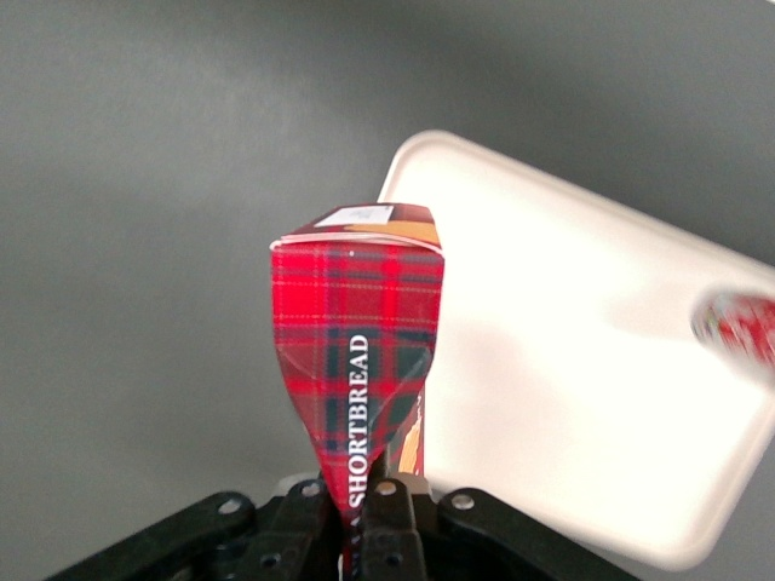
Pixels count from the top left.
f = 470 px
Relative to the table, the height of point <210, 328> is 0.0 cm.
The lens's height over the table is 37.7 cm.
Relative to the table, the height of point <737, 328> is 4.7 cm.
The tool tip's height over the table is 22.3 cm.
